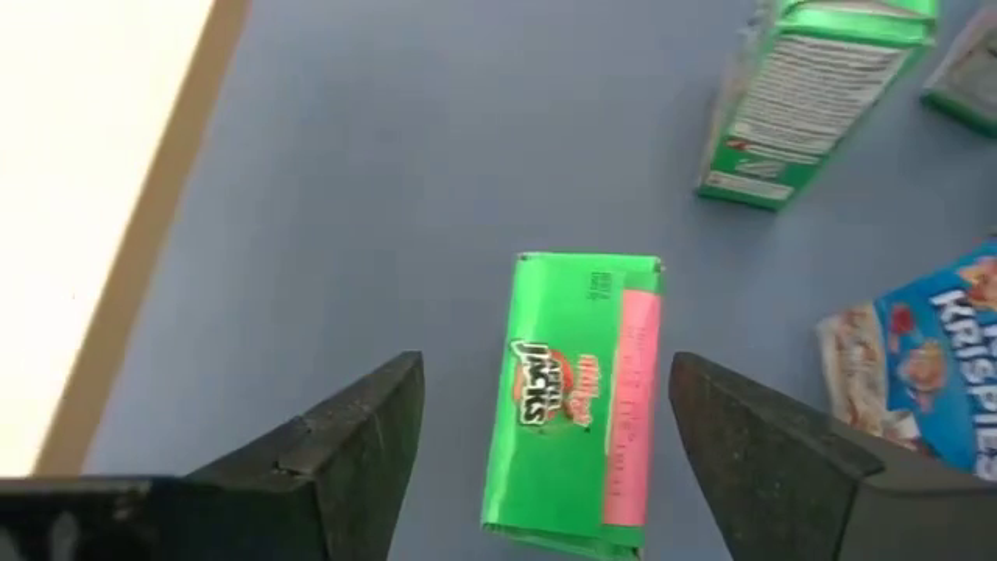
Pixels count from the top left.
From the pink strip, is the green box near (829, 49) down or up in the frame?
up
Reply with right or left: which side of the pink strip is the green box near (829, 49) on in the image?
right
